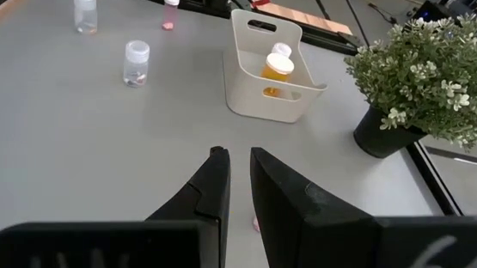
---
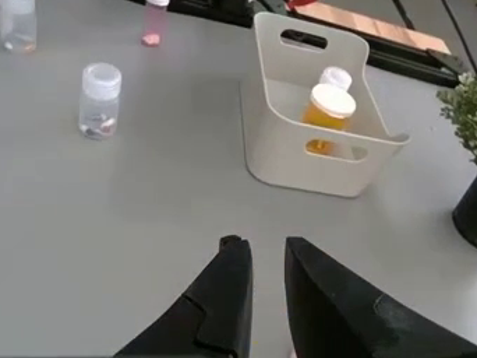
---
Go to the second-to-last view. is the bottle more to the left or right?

Left.

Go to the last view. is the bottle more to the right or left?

Left.

